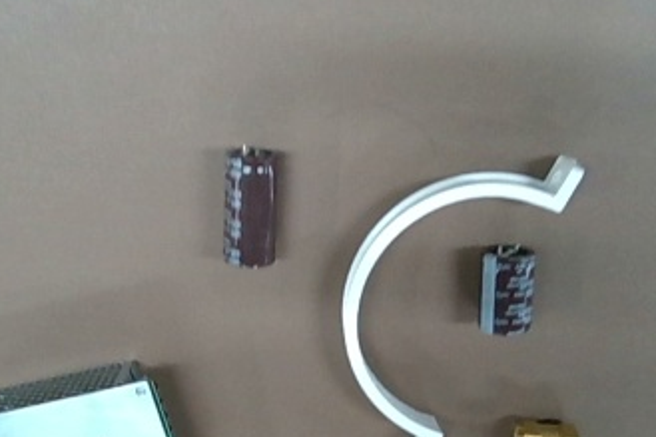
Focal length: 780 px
**Question:** A box must be placed so both the white curved plastic clip and the capacitor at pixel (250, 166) are to its left in the image. Which one should it sit just beside, the capacitor or the white curved plastic clip?
**Answer:** the white curved plastic clip

**Question:** Suppose two copies of the white curved plastic clip slid sideways at the same speed in opposite directions. Which way, left or right, is the one that exits the photo last going?
**Answer:** left

